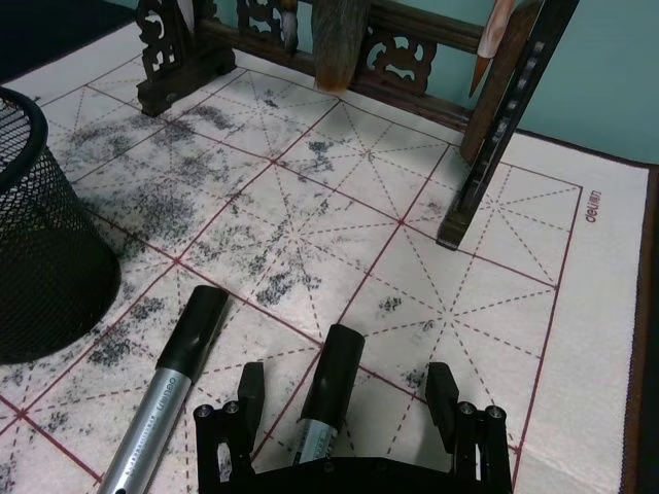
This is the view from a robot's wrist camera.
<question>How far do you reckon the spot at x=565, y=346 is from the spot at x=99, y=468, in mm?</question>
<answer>227 millimetres</answer>
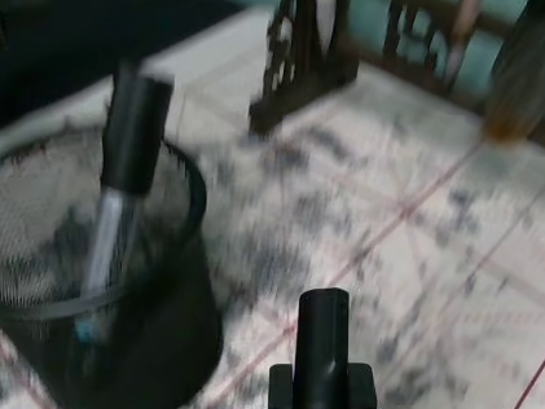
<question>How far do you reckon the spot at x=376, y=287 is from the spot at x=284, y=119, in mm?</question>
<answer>116 millimetres</answer>
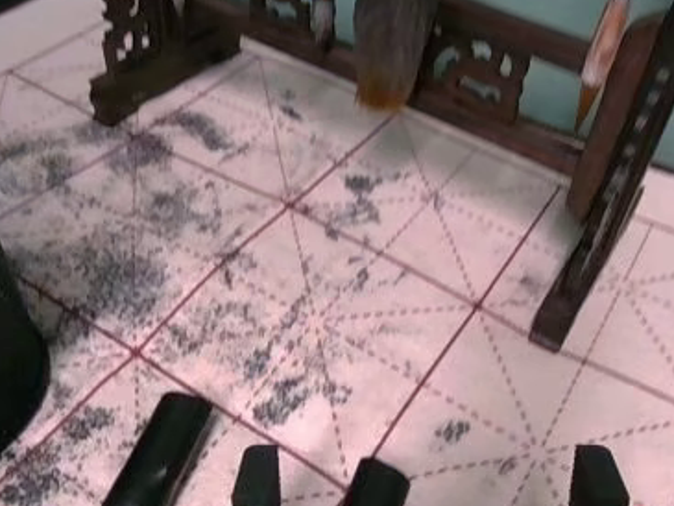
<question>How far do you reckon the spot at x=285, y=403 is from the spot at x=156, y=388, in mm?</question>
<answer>48 millimetres</answer>
